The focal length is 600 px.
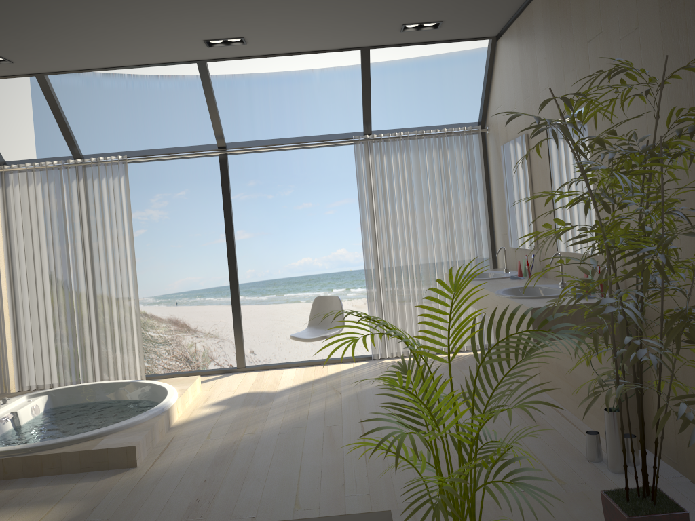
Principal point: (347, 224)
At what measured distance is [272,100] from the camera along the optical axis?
52.2ft

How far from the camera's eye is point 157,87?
1521cm

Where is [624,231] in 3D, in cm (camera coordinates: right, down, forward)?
(92, 2, 198)

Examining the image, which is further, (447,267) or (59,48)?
(447,267)

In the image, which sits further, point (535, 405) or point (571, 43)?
point (535, 405)

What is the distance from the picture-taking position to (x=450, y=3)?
4.16m

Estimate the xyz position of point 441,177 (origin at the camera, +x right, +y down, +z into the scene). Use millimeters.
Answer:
(870, -436, 5561)

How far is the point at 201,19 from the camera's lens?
406 centimetres

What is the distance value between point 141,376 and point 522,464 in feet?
12.3

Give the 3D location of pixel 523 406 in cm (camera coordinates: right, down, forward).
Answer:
(49, 50, 166)

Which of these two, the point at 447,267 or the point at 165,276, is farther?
the point at 165,276

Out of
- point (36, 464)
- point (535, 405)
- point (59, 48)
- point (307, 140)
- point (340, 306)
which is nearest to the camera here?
point (36, 464)

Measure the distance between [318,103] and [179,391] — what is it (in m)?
12.2

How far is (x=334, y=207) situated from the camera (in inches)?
627

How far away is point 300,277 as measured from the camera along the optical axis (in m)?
15.9

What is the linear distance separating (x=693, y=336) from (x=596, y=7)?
217 centimetres

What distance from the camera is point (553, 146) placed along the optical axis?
4.01 m

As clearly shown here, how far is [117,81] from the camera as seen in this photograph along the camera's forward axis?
14784 millimetres

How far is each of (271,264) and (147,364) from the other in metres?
3.91

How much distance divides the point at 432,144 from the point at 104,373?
3690 millimetres

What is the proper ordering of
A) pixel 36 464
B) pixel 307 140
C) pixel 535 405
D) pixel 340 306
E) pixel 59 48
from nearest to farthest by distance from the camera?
pixel 36 464, pixel 535 405, pixel 59 48, pixel 340 306, pixel 307 140

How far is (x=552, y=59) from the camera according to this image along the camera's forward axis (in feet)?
12.8

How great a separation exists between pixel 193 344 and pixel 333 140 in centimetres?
1108
